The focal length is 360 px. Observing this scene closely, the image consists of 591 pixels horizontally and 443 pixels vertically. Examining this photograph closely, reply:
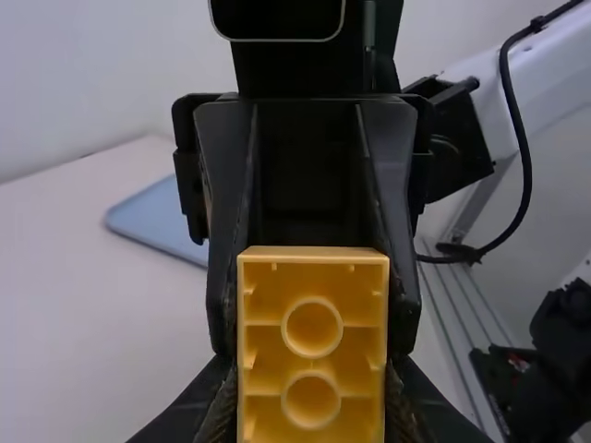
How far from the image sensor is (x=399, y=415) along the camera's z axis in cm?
6.3

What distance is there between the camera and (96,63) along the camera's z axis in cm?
61.2

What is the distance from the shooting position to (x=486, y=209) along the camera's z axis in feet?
2.63

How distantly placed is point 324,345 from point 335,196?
0.249 ft

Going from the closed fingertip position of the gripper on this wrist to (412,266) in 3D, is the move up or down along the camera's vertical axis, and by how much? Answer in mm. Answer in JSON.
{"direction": "up", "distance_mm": 25}

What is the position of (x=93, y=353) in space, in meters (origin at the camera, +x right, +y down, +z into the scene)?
(-0.191, 0.117, 0.324)

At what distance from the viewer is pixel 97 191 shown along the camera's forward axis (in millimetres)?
565

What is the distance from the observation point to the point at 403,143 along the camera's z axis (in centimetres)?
10.6

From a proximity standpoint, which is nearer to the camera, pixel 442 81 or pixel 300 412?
pixel 300 412

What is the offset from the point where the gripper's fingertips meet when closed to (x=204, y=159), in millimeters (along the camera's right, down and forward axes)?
(-28, -53, 4)

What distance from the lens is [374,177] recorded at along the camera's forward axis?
97mm

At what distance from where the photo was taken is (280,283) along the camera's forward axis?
0.08 meters

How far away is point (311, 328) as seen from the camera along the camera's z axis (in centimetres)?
7.8

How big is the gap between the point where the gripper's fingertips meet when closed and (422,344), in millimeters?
493

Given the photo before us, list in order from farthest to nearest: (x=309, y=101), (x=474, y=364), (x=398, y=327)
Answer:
1. (x=474, y=364)
2. (x=309, y=101)
3. (x=398, y=327)

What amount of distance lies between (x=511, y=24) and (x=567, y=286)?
558 mm

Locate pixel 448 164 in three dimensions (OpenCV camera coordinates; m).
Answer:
(0.084, -0.035, 0.208)

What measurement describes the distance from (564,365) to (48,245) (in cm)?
56.0

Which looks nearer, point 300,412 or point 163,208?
point 300,412

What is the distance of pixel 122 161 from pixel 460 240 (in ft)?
2.46

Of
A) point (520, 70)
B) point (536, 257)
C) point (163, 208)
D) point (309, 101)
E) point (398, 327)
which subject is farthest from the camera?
point (536, 257)

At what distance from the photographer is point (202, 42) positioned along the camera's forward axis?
785 millimetres

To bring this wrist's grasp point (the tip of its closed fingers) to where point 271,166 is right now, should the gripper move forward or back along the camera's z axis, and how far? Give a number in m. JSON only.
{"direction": "forward", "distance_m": 0.041}

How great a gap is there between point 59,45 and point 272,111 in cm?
57.8

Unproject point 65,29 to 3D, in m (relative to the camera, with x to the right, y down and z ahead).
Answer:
(-0.351, -0.288, 0.526)

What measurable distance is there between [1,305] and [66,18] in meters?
0.43

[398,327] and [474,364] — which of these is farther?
[474,364]
